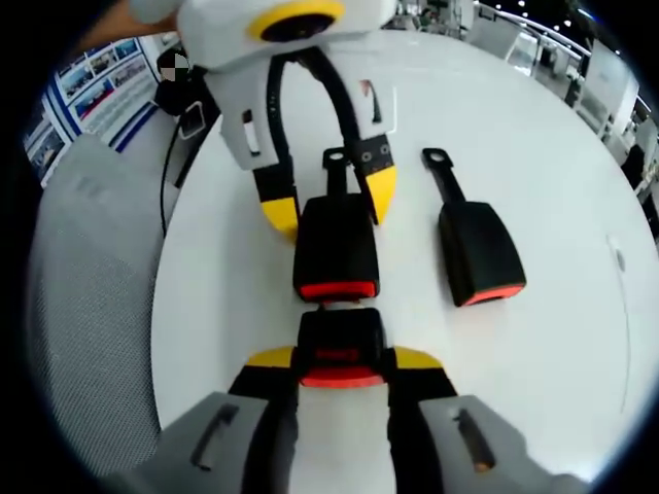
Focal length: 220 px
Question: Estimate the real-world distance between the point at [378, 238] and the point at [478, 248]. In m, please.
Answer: 0.074 m

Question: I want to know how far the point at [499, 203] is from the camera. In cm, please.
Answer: 16.1 cm

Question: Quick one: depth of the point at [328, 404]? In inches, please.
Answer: 4.5 in

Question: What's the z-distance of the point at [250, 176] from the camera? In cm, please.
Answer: 21.3 cm

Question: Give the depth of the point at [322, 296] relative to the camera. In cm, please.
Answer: 12.9 cm

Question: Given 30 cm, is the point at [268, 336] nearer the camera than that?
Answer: yes

